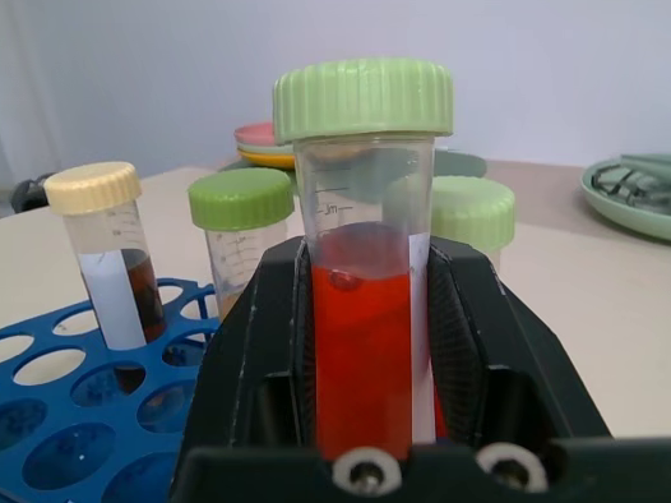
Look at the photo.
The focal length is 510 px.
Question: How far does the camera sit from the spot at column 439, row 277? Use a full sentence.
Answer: Along the camera's viewing axis, the spot at column 439, row 277 is 87 mm out.

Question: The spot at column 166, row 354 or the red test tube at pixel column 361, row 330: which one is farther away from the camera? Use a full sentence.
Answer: As for the spot at column 166, row 354 and the red test tube at pixel column 361, row 330, the farther away is the spot at column 166, row 354.

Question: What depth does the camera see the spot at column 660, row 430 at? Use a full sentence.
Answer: The image puts the spot at column 660, row 430 at a depth of 199 mm.

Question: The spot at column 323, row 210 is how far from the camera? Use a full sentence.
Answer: The distance between the lens and the spot at column 323, row 210 is 86 mm.

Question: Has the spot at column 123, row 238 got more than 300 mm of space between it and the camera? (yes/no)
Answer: No.

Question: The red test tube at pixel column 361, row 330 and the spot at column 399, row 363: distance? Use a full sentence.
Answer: The distance from the red test tube at pixel column 361, row 330 to the spot at column 399, row 363 is 11 mm.

